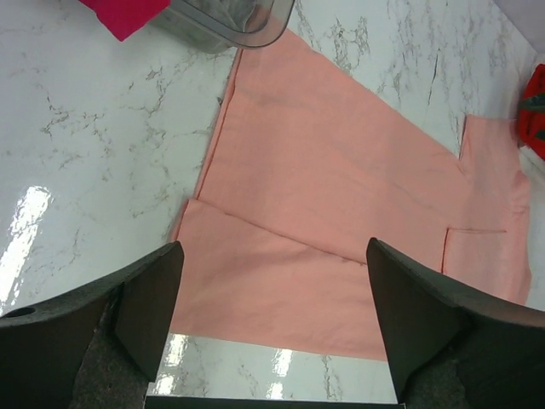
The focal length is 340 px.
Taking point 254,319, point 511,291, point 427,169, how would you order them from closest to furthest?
point 254,319
point 427,169
point 511,291

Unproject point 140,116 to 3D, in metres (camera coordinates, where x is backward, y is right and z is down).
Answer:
(-0.296, -0.121, -0.080)

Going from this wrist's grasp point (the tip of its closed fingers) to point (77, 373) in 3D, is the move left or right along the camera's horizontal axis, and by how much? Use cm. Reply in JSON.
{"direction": "left", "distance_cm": 4.1}

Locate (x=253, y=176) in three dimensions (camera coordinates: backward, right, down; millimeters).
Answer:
(-350, -25, -31)

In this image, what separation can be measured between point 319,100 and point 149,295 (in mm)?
339

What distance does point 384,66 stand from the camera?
45.4 cm

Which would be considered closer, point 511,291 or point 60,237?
point 60,237

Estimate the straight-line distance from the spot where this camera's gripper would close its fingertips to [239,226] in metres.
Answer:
0.195

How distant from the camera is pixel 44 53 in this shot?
0.260 m

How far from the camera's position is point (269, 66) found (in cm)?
36.2

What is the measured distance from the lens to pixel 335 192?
40.6cm

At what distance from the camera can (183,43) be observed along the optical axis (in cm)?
31.6

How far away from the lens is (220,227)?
0.330 metres

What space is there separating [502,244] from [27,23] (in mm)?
729

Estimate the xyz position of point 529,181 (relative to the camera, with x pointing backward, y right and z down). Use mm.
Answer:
(-656, 502, -48)

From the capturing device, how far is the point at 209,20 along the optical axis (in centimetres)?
24.0

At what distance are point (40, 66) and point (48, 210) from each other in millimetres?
113

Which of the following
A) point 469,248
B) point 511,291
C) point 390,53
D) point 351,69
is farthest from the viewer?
point 511,291

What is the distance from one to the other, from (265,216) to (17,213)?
0.213m

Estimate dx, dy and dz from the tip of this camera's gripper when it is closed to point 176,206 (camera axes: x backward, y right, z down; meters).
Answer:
(-0.161, -0.092, -0.018)

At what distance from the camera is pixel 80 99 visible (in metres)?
0.272

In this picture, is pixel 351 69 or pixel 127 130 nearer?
pixel 127 130

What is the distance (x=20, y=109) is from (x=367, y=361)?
45.4 centimetres

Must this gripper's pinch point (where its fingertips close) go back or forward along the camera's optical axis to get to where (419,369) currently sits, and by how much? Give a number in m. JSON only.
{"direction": "back", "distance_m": 0.055}

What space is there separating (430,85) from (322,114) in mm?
222

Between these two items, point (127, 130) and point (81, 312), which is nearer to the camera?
point (81, 312)

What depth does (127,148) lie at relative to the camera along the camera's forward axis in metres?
0.289
